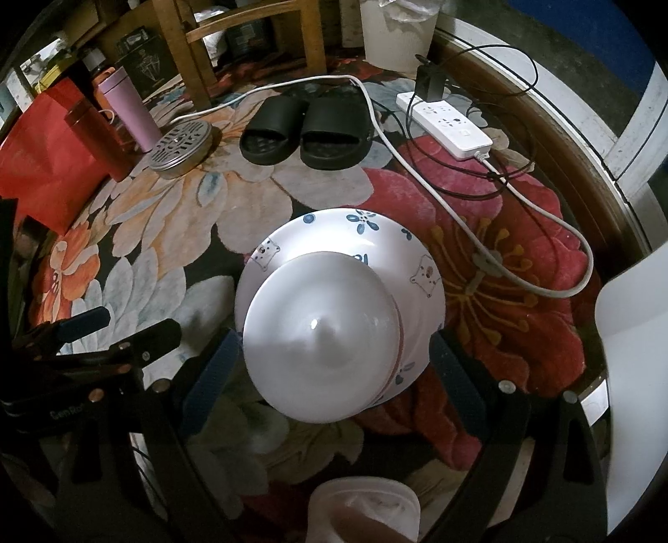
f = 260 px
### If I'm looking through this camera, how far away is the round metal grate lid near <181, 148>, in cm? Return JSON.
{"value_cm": 35.8}

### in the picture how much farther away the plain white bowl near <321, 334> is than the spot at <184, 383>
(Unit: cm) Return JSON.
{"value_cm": 9.3}

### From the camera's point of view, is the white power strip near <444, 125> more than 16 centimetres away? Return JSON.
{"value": true}

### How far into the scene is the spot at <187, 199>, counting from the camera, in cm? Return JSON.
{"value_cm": 35.2}

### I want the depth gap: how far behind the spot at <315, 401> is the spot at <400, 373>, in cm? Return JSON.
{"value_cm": 5.1}

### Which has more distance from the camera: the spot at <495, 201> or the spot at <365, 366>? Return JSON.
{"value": "spot at <495, 201>"}

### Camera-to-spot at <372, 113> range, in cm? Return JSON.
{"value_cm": 34.9}

